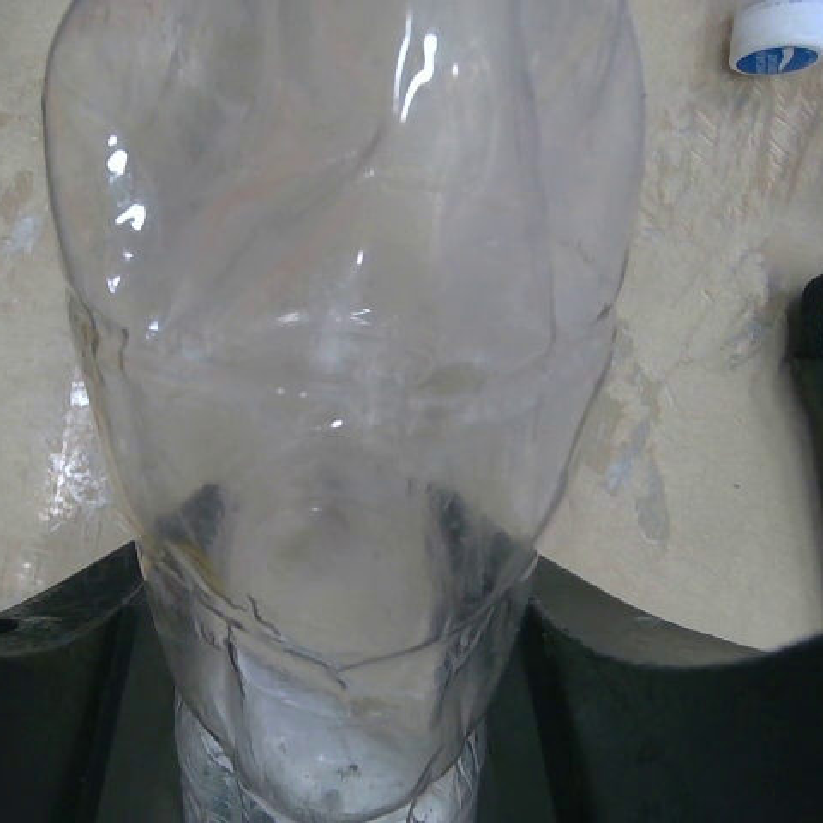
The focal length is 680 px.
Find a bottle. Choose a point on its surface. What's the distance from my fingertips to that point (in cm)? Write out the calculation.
Where the fingertips would meet: pixel (329, 503), depth: about 14.9 cm
Bottle: pixel (347, 215), depth: about 24.7 cm
Forward = object depth - fingertip depth = 24.7 - 14.9 = 9.8 cm
Right of the fingertips: about 0.6 cm
Down from the fingertips: about -9.4 cm
Distance = sqrt(forward^2 + right^2 + down^2) = sqrt(9.8^2 + 0.6^2 + (-9.4)^2) = 13.6 cm
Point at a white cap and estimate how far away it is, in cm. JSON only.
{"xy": [780, 35], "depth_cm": 22.5}
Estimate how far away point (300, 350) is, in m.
0.25
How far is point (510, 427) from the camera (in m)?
0.26
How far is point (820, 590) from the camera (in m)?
0.27
